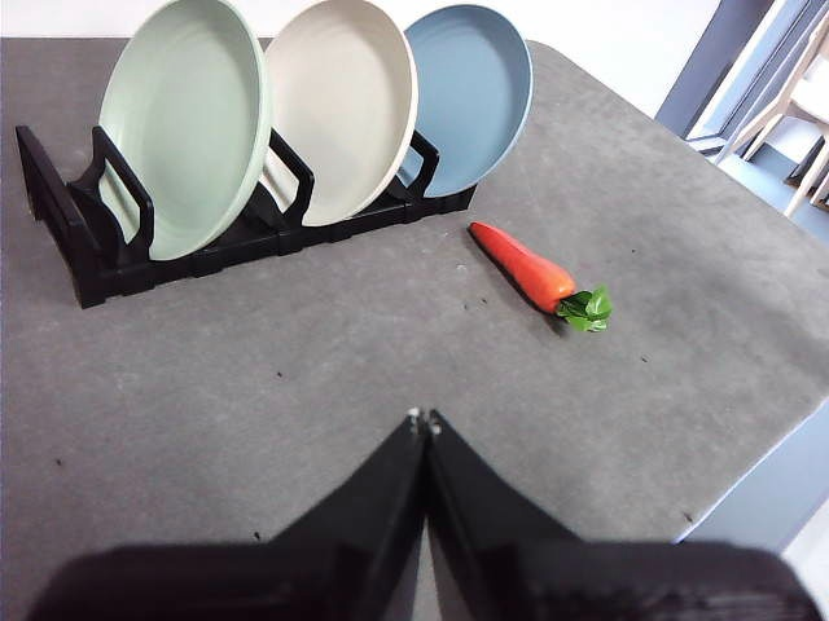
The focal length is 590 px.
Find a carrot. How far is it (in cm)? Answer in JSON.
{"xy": [545, 281], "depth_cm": 56.0}
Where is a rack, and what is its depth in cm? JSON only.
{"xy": [108, 265], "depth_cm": 43.5}
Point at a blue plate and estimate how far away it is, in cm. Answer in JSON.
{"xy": [473, 64], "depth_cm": 61.8}
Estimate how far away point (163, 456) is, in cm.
37.2
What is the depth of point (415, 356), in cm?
48.7
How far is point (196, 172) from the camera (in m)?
0.456
